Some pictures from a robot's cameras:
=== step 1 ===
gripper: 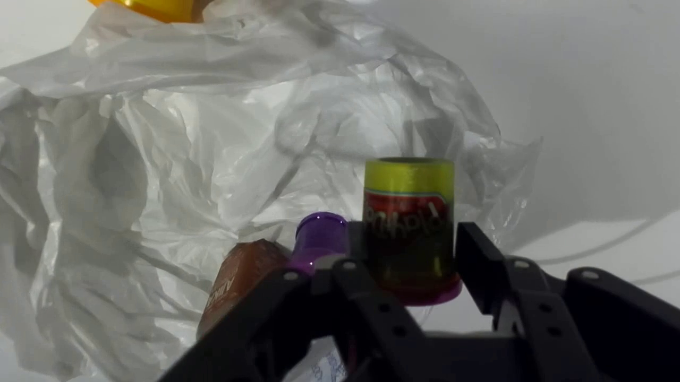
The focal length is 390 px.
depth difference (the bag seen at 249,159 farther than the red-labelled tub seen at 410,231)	120 millimeters
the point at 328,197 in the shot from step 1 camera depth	284 millimeters
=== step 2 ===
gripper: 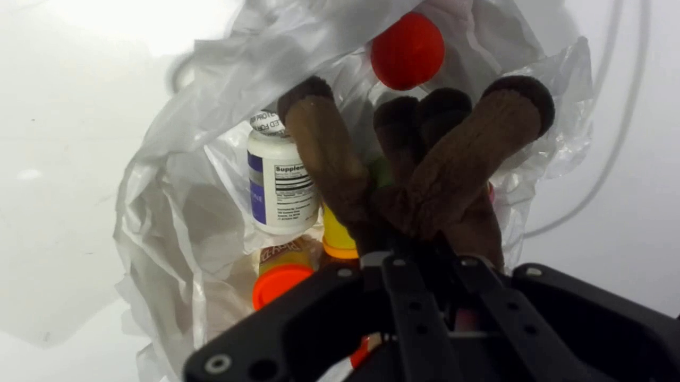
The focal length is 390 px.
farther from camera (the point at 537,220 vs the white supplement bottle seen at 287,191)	the point at 537,220
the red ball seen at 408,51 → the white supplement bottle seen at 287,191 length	111 millimeters
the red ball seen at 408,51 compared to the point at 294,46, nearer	the point at 294,46
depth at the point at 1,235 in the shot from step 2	271 millimeters
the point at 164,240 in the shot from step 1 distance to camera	283 millimeters
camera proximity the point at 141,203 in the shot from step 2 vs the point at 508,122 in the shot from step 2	the point at 508,122 in the shot from step 2
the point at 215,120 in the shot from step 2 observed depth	172 millimeters
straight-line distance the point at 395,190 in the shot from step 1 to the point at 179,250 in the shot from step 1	214 millimeters
